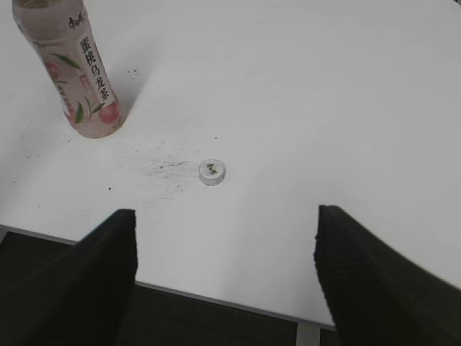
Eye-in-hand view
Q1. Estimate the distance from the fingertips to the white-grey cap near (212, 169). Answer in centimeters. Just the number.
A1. 27.4

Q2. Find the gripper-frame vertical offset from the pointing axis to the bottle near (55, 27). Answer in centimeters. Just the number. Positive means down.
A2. -4.9

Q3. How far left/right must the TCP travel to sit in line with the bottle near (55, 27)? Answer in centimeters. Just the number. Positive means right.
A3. -15.0

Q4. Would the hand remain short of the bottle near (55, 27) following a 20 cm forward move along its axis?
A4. Yep

